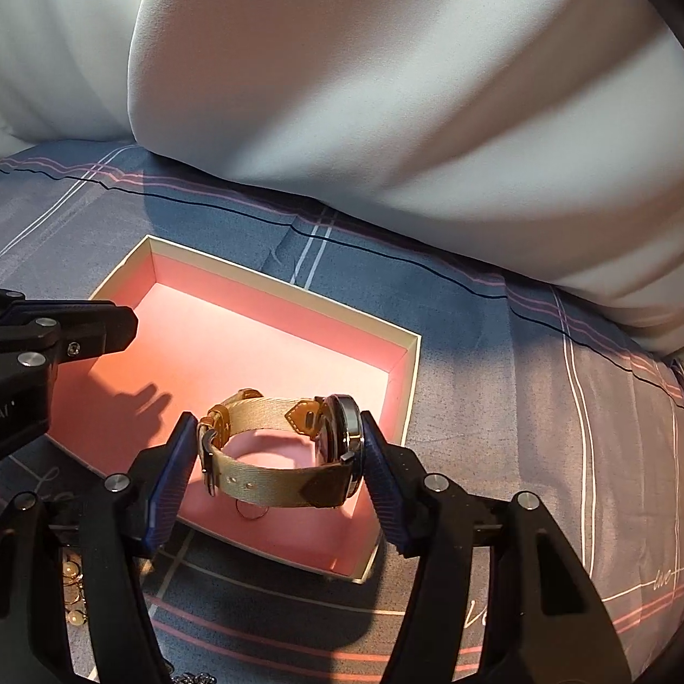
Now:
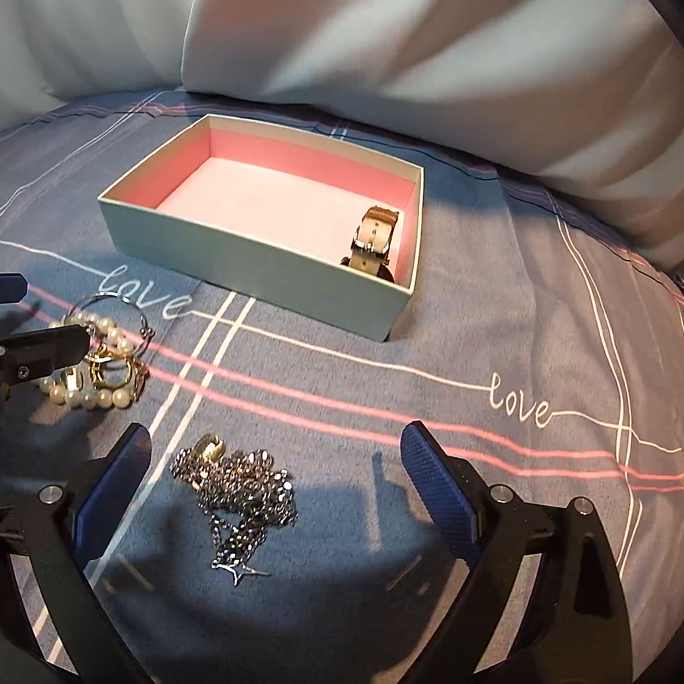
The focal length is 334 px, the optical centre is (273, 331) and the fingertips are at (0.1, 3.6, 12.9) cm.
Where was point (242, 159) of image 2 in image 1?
[193, 292]
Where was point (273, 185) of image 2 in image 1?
[230, 340]
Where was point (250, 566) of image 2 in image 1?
out of view
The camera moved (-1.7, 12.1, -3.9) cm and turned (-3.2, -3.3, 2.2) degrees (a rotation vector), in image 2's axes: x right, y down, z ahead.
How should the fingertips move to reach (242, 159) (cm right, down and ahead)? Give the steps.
Match in image 1: (193, 292)
Lens distortion: too large to triangulate
Depth by eye ≈ 28.7 cm
Right of the camera ≈ -3.0 cm
Down from the camera ≈ -16.3 cm
From the fingertips = (right, down, depth) - fingertips = (-3.0, -16.3, 28.7) - (0.1, 3.6, 12.9) = (-3.1, -19.9, 15.8) cm
Would the fingertips close on that exact spot? no
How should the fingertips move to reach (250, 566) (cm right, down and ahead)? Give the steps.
Match in image 1: out of view, so can't triangulate
Depth by eye ≈ 11.7 cm
Right of the camera ≈ -1.0 cm
Down from the camera ≈ 10.1 cm
From the fingertips = (right, down, depth) - fingertips = (-1.0, 10.1, 11.7) - (0.1, 3.6, 12.9) = (-1.1, 6.5, -1.2) cm
Would the fingertips close on that exact spot? no
